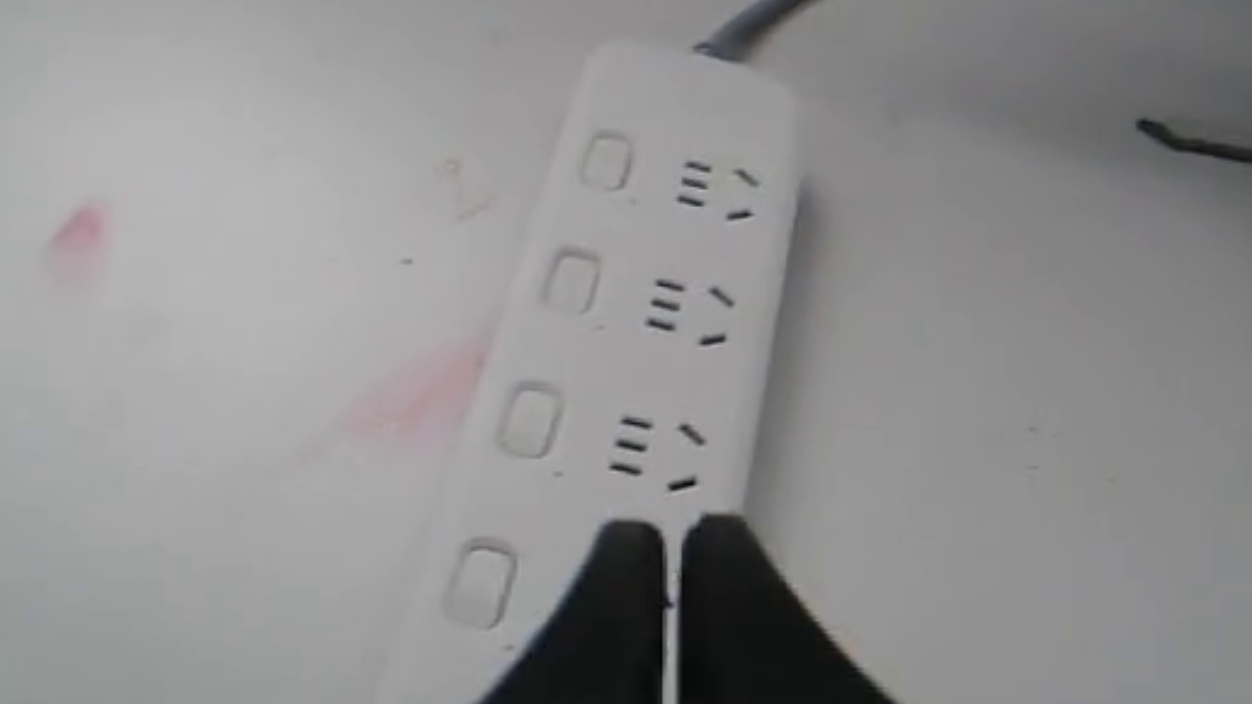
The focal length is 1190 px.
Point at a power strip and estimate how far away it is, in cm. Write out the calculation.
Pixel: (617, 394)
Edge pixels: (472, 406), (743, 497)
Span in pixels = sqrt((743 - 472)^2 + (497 - 406)^2) = 286 px
Physical span ≈ 6.8 cm
Depth = focal length * physical span / span in pixels = 1190 * 6.8 / 286 = 28.3 cm
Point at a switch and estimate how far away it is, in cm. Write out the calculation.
Pixel: (479, 593)
Edge pixels: (467, 624), (493, 546)
Span in pixels = sqrt((493 - 467)^2 + (624 - 546)^2) = 82 px
Physical span ≈ 1.8 cm
Depth = focal length * physical span / span in pixels = 1190 * 1.8 / 82 = 26.1 cm
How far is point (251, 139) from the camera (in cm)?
34.9
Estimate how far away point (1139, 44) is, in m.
0.435
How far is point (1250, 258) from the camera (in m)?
0.390
